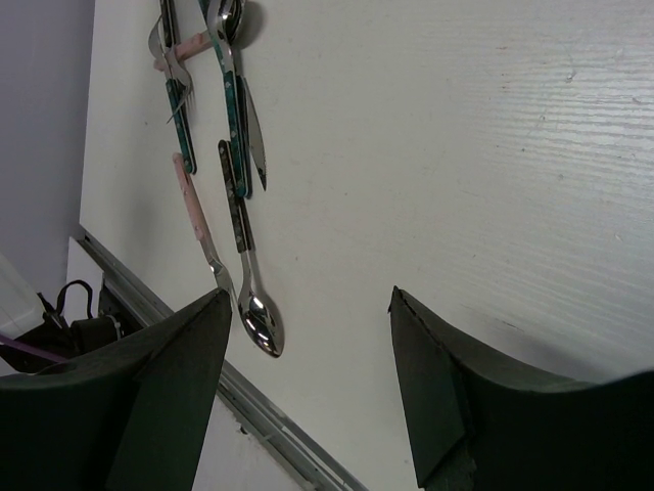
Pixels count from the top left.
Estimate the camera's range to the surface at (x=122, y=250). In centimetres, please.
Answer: It's roughly 59.5 cm from the lens.
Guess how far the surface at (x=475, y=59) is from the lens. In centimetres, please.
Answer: The surface at (x=475, y=59) sits about 22.6 cm away.
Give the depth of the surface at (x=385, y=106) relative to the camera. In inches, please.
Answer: The depth is 10.6 in.
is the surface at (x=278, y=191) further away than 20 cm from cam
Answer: Yes.
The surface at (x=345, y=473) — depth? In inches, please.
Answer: About 11.8 in.
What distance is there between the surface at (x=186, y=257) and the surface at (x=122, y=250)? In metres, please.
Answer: I'd say 0.200 m.
